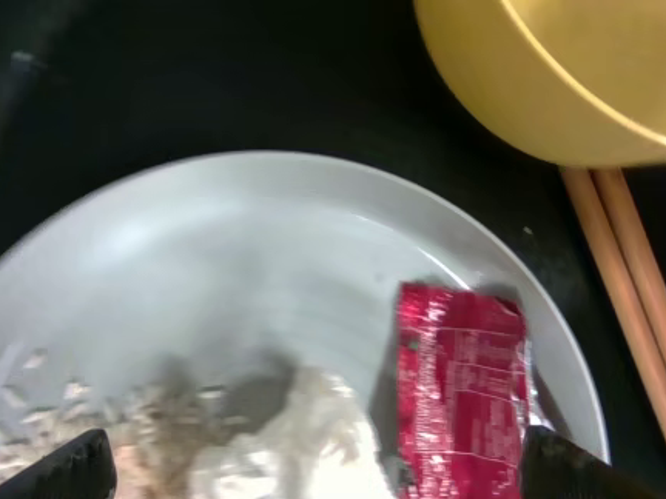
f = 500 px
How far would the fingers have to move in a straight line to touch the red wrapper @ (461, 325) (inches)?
about 2.8 in

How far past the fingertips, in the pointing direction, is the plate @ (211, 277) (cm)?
about 6.0 cm

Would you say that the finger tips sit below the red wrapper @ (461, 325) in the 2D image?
yes

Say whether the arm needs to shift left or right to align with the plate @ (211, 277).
left

